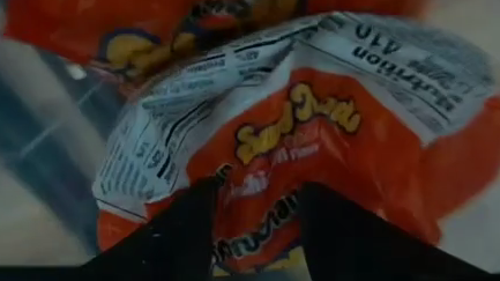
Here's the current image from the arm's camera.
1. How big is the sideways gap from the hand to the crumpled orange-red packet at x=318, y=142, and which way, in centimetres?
right by 1.7 centimetres
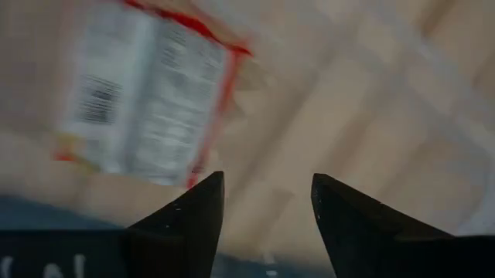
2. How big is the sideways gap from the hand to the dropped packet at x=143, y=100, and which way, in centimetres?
left by 9.6 centimetres
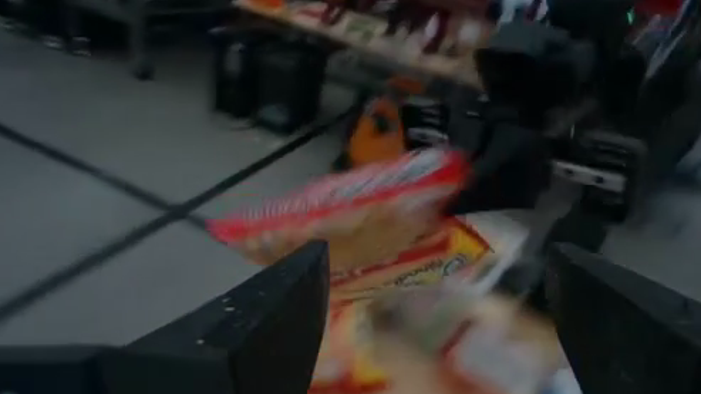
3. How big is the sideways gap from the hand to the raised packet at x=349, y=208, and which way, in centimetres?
left by 4.0 centimetres
